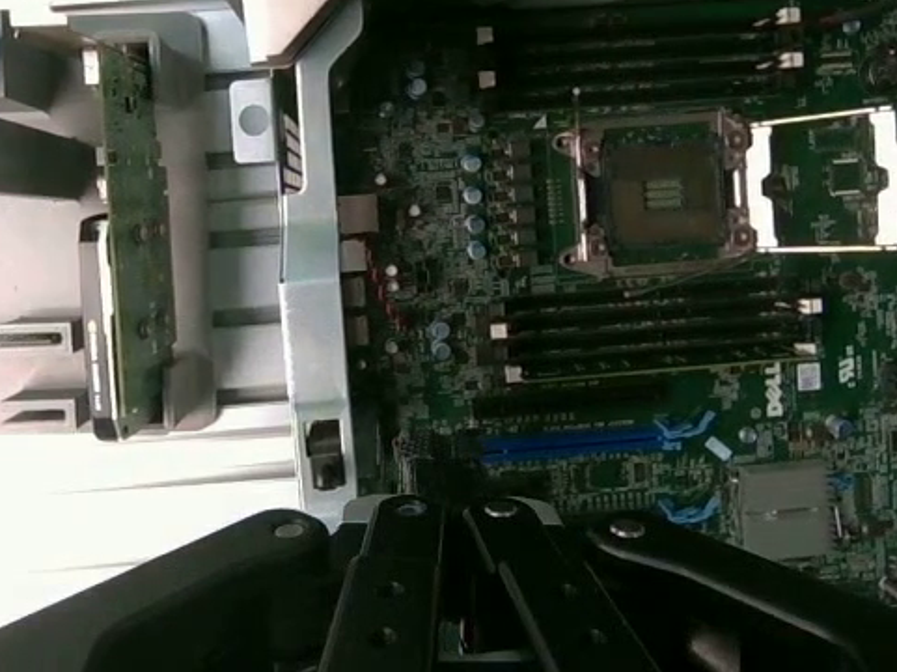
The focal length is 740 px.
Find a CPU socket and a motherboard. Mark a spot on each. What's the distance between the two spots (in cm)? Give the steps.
CPU socket: pixel (659, 180), depth ~ 35.2 cm
Motherboard: pixel (648, 236), depth ~ 35.2 cm
Offset across the image ~ 2.7 cm
Depth offset = 35.2 - 35.2 = 0.0 cm
Distance = sqrt(offset across the image**2 + depth offset**2) = sqrt(2.7**2 + 0.0**2) = 2.7 cm
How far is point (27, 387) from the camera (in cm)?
36.4
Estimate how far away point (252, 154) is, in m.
0.217
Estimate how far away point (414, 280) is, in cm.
35.0
